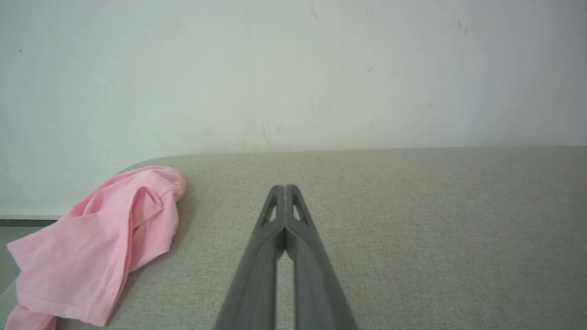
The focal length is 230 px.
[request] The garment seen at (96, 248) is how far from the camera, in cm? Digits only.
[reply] 22.2
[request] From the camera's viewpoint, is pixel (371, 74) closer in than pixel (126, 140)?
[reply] Yes
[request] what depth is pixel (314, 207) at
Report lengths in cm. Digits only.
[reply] 29.8
